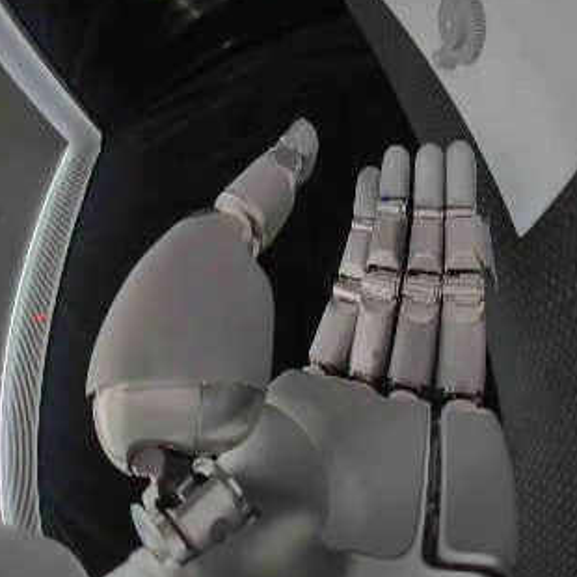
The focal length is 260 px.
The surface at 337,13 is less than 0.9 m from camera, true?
No

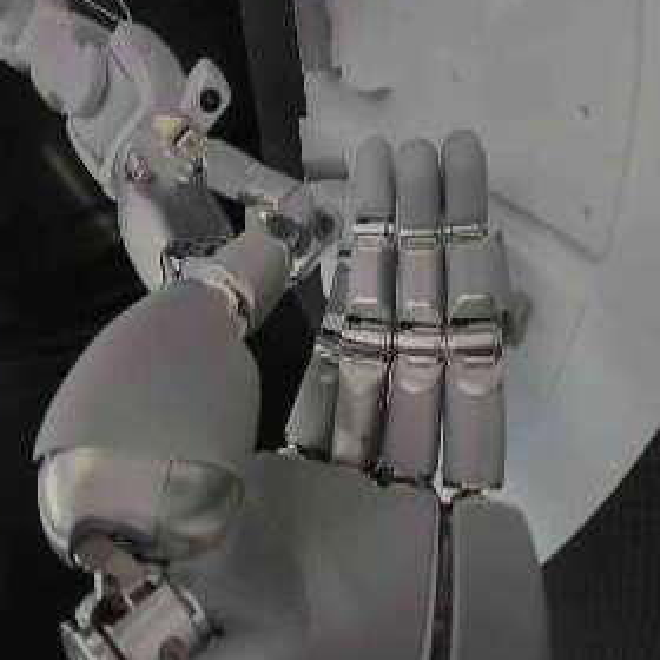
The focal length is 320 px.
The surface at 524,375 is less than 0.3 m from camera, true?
Yes

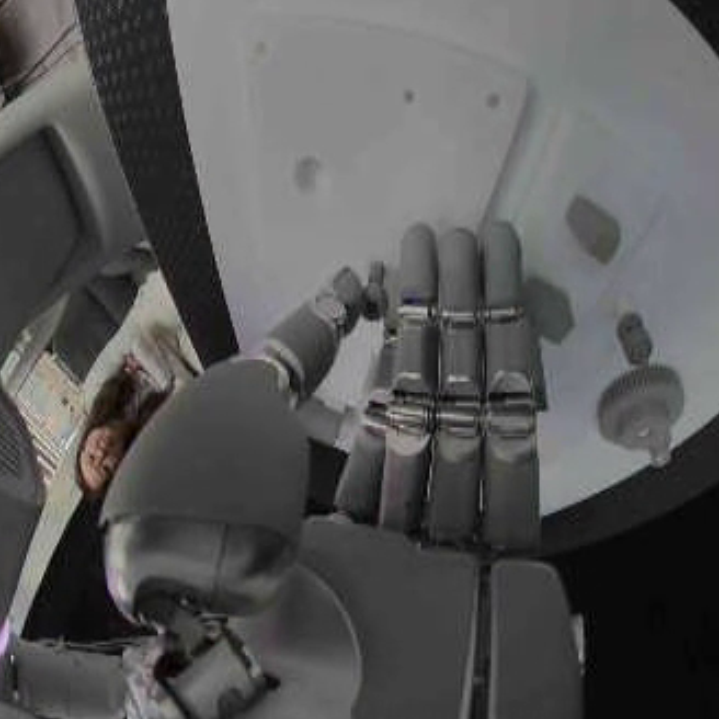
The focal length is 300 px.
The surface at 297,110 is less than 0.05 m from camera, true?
No

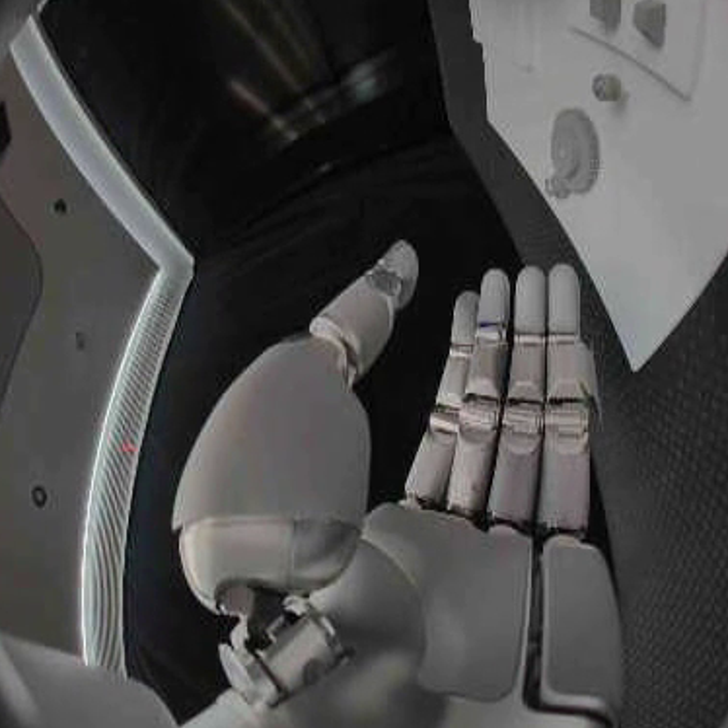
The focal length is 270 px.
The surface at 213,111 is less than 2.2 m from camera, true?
Yes

